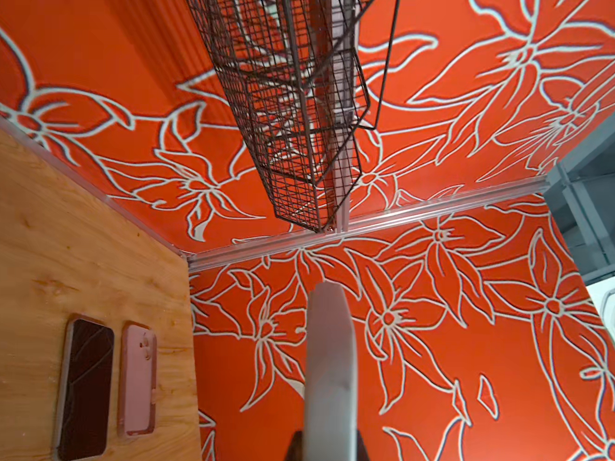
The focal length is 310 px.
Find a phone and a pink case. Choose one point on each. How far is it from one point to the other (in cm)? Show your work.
Phone: at (87, 362), depth ≈ 38.1 cm
Pink case: at (140, 341), depth ≈ 49.8 cm
Offset across the image ≈ 0.3 cm
Depth offset = 49.8 − 38.1 = 11.7 cm
Total distance = √(offset across the image² + depth offset²) = √(0.3² + 11.7²) = 11.7 cm
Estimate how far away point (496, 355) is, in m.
0.722
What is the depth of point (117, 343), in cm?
45.5
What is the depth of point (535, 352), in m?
0.718
